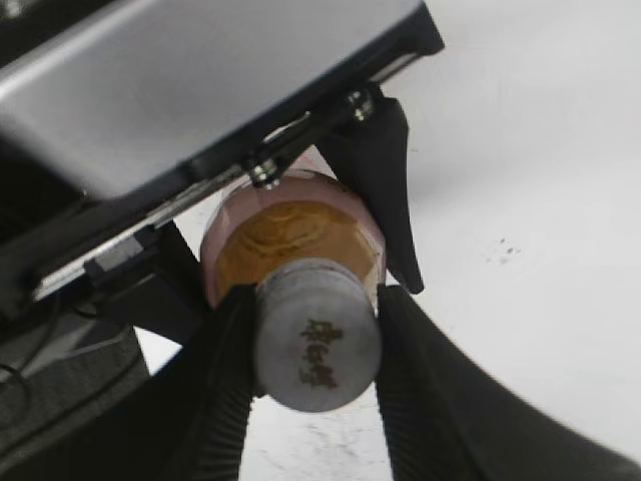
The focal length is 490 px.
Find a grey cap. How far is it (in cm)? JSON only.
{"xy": [318, 348], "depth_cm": 10.2}
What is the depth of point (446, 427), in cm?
6.6
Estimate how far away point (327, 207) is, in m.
0.14
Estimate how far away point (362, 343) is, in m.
0.10
